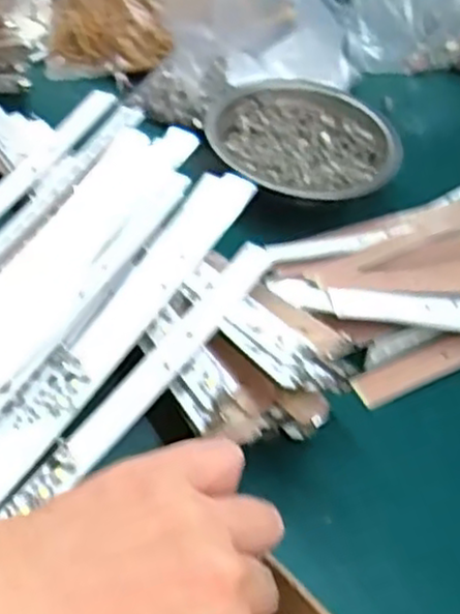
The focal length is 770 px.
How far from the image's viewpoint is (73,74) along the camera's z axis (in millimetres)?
591

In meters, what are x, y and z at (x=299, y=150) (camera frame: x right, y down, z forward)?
(0.047, -0.107, 0.524)

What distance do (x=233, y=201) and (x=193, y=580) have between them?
219 millimetres

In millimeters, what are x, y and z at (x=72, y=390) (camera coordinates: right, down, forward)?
(-71, 38, 347)

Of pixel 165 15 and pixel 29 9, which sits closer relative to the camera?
pixel 165 15

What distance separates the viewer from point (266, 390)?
0.349 metres

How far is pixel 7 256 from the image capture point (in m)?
0.395

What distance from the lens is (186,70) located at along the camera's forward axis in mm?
552

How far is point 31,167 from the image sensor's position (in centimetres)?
45.8

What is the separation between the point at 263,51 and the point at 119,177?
226 mm

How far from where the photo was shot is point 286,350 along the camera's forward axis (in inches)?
13.35

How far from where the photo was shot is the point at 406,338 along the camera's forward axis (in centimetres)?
42.7

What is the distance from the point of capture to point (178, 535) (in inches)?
9.22

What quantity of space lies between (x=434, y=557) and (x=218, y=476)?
15.2 centimetres

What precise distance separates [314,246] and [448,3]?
1.023 ft

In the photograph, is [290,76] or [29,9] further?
[29,9]

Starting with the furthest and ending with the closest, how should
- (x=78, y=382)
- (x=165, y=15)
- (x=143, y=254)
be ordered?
(x=165, y=15)
(x=143, y=254)
(x=78, y=382)

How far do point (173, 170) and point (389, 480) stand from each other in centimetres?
19.9

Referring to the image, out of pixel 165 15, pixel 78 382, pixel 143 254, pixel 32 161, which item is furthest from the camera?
pixel 165 15

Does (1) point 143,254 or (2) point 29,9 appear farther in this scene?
(2) point 29,9

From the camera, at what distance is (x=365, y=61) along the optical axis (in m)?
0.647

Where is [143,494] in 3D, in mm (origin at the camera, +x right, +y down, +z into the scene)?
(-28, 59, 243)

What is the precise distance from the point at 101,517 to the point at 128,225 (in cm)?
19.6
